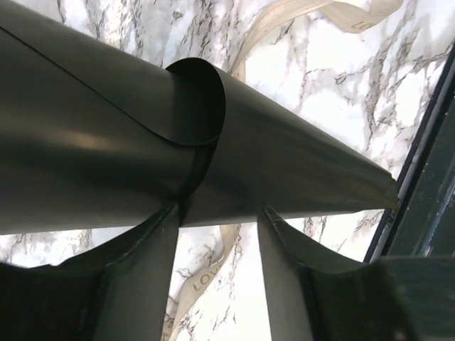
To get the cream ribbon @ 351,19 more centred, should the arm rotate the camera a bit right? Yes.
With a gradient filter shading the lower part of the frame, which of the cream ribbon @ 351,19 or the marble @ 362,87 receives heavier shading? The marble.
